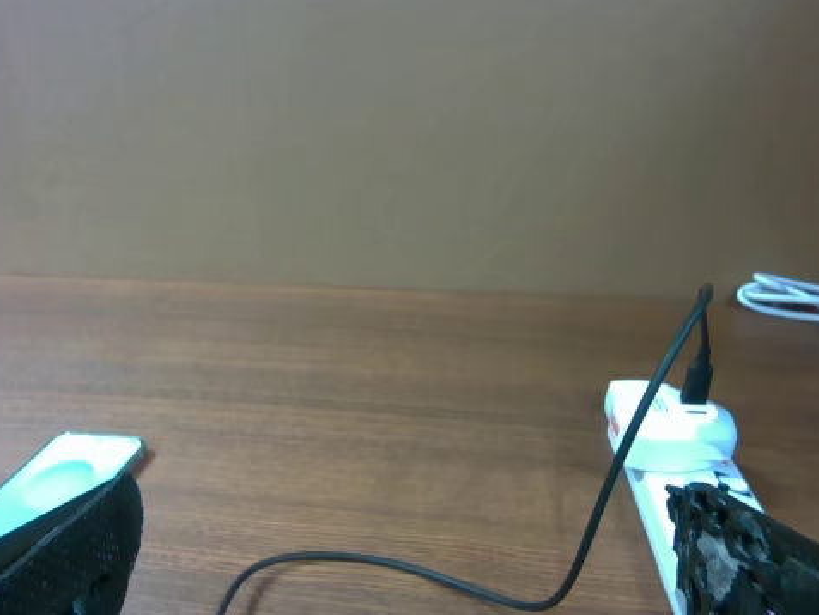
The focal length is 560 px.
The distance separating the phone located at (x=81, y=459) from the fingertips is 14.1in.
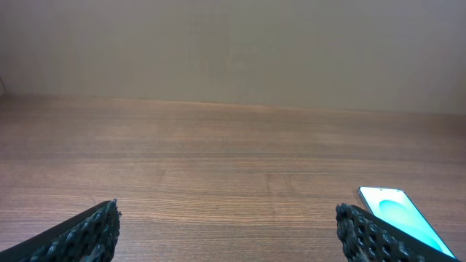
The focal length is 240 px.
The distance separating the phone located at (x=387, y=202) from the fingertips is 13.3in.
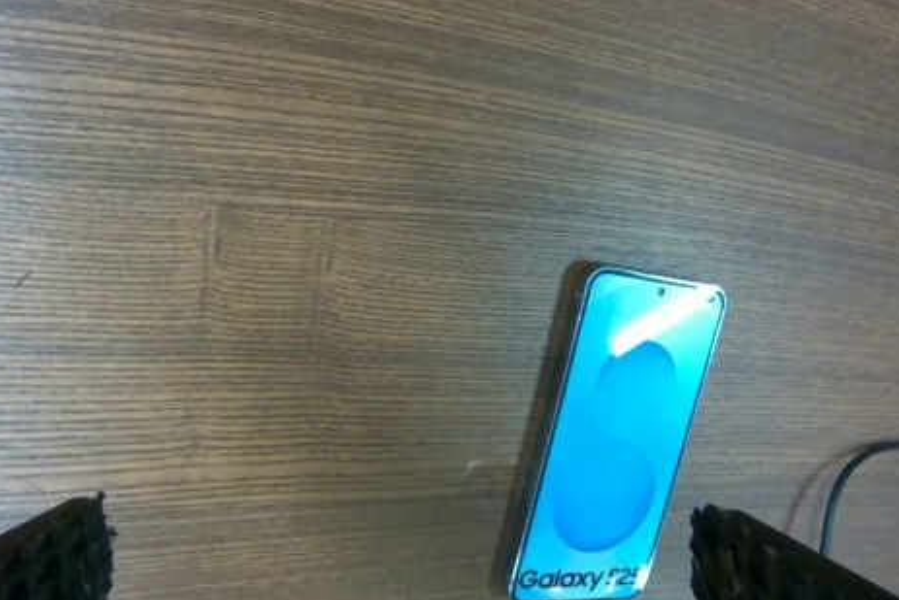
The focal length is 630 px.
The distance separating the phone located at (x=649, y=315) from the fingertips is 7.3in.
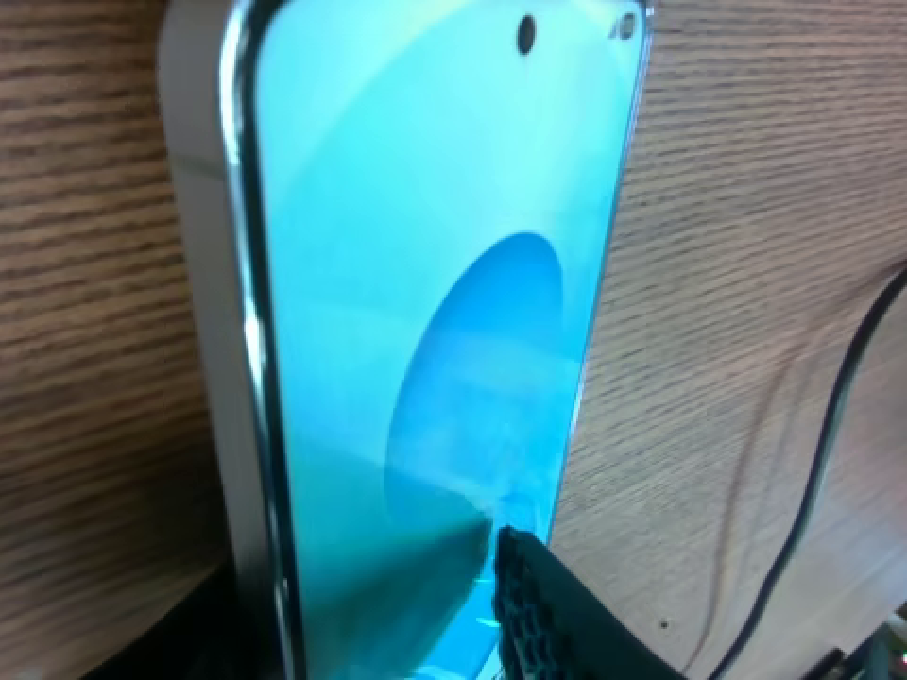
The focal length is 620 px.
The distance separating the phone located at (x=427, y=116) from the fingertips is 2.6in.
